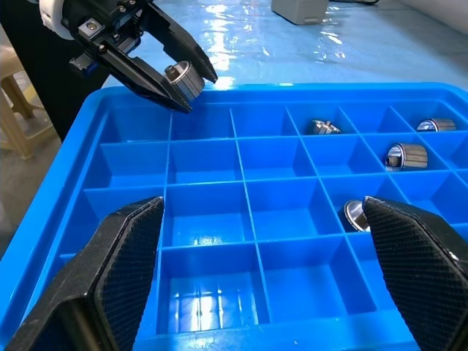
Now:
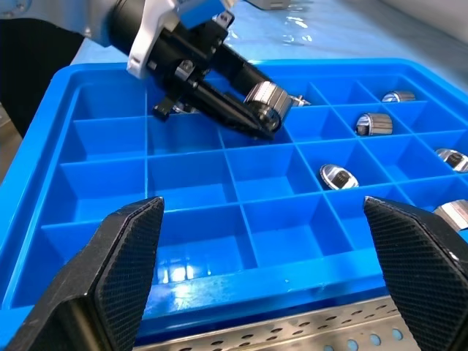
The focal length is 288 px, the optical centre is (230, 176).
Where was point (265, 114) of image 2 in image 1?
moved
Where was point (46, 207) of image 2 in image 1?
[66, 234]
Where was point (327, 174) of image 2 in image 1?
[351, 212]
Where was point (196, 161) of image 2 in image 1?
[215, 191]
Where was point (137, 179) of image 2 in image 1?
hidden
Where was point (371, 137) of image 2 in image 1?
[403, 172]
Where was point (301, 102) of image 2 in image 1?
[329, 129]
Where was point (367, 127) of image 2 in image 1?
[399, 159]
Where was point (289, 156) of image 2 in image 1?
[312, 189]
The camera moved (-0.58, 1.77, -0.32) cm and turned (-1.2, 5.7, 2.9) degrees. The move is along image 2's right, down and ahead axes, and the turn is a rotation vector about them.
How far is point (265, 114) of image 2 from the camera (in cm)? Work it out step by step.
Same point in image 1: it moved, so can't triangulate
Estimated depth: about 20.7 cm
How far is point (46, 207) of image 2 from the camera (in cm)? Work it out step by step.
Same point in image 1: (66, 234)
Lens distortion: small
With the camera's turn undone = (66, 234) rotated by (1.2, -5.7, -2.9) degrees = (30, 241)
Disparity in y = 241 - 207 = 34 px
Pixels from centre = 241 - 176 = 65 px
Depth = (focal length * move down - pixels from centre * move ahead) / disparity = (288 * 1.77 - 65 * (-0.32)) / 34 = (509.76 - (-20.8)) / 34 = 530.56 / 34 = 15.6 cm
